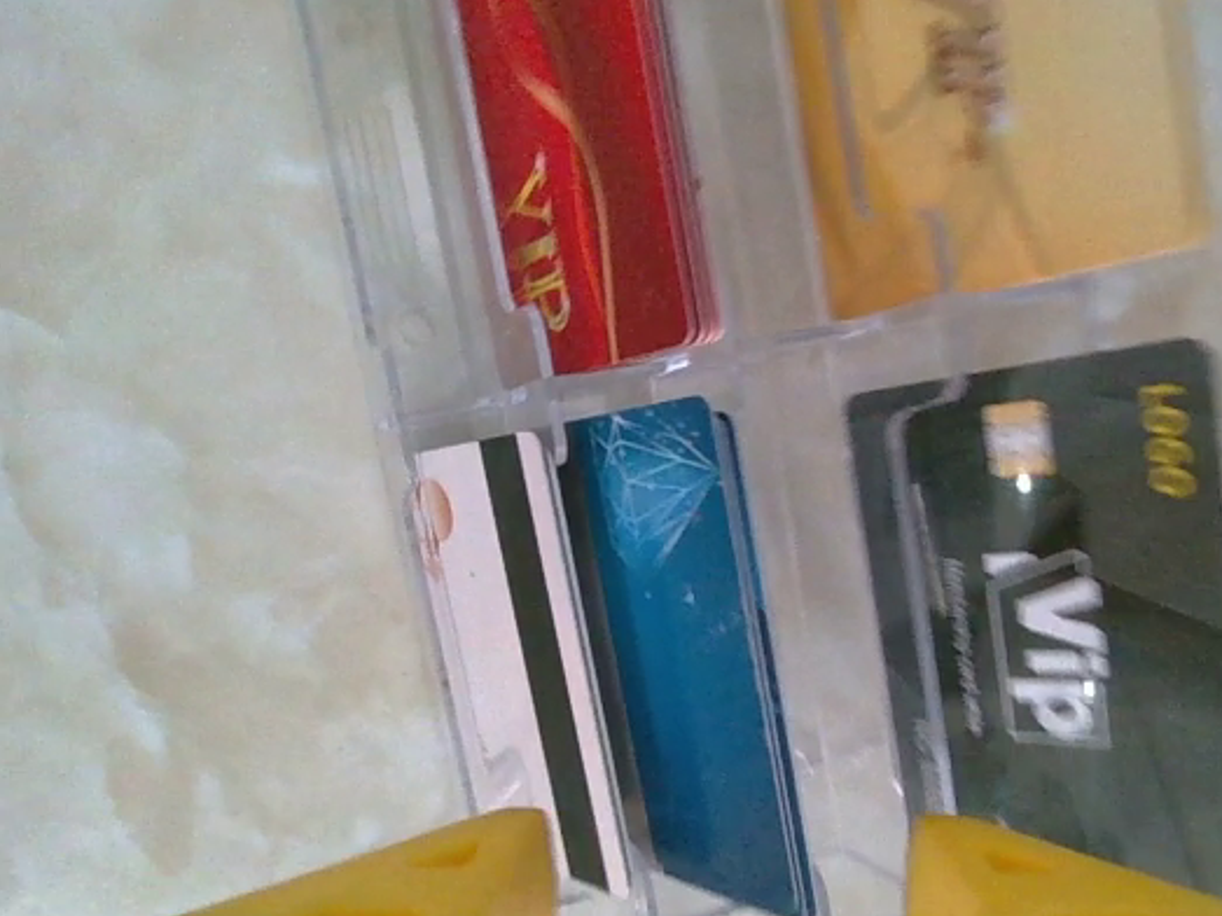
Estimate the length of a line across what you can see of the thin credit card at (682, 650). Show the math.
True span ~ 8.3 cm
Edge pixels: (638, 410), (727, 895)
Span in pixels = sqrt((727 - 638)**2 + (895 - 410)**2) = 493 px
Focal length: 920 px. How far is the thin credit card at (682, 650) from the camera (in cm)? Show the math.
Distance = focal length * true span / span in pixels = 920 * 8.3 / 493 = 15.5 cm
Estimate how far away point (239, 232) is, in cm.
18.4
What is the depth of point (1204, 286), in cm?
25.8
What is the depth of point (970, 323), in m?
0.236
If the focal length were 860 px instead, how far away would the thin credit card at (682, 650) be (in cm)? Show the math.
Distance = focal length * true span / span in pixels = 860 * 8.3 / 493 = 14.5 cm
